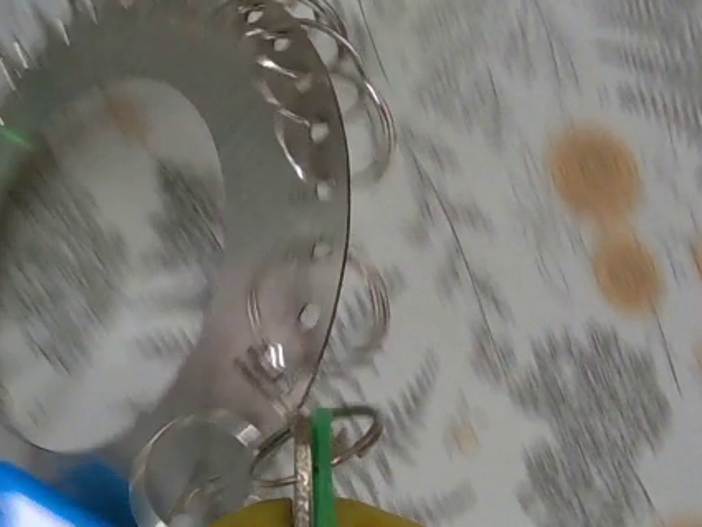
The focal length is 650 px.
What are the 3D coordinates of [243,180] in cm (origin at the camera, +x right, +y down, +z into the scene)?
(-2.4, -1.9, 14.6)

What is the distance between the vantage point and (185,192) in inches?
8.21

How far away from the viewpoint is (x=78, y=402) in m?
0.179

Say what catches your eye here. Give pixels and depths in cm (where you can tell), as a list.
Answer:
- keyring (288, 141)
- green key (322, 463): 7.8 cm

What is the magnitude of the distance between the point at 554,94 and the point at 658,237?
0.068 metres

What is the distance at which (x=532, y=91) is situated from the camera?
26.0 cm

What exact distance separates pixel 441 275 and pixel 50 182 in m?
0.132

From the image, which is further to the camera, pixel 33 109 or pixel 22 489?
pixel 33 109

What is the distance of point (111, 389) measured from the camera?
183 millimetres

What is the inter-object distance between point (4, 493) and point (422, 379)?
0.421 ft

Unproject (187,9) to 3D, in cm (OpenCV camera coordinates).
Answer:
(-4.0, -6.3, 15.8)

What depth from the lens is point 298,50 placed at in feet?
0.485

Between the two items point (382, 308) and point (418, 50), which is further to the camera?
point (418, 50)

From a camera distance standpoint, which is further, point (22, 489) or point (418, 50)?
point (418, 50)

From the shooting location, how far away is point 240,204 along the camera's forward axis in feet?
0.476

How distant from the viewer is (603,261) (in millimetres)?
244

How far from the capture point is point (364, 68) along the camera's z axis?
0.243 meters

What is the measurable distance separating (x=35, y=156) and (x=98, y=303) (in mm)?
53
